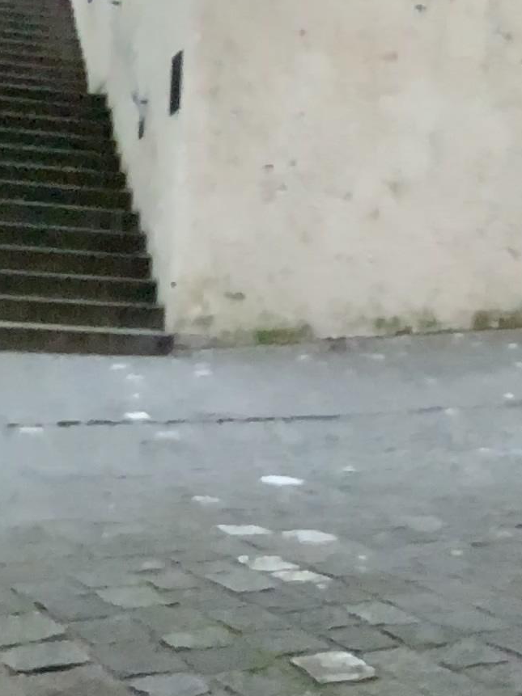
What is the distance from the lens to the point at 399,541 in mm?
2350

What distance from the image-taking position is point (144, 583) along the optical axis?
1.88 meters

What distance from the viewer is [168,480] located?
9.44 ft

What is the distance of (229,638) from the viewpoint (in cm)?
164

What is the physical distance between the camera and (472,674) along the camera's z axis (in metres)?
1.58

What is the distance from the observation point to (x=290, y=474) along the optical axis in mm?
3086
